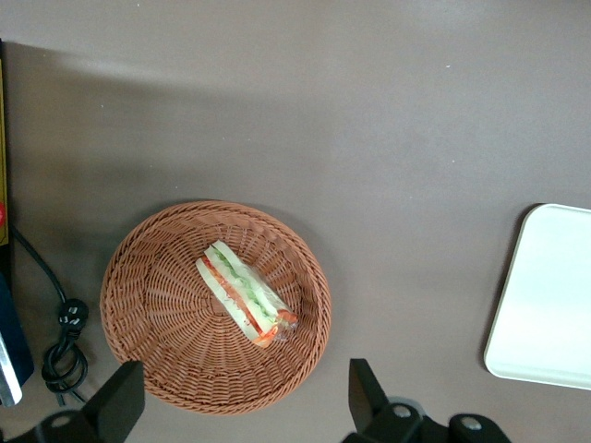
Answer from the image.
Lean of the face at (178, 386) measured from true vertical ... 37°
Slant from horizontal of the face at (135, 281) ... 57°
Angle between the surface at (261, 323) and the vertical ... 51°
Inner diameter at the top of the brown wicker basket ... 0.274 m
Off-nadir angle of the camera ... 10°
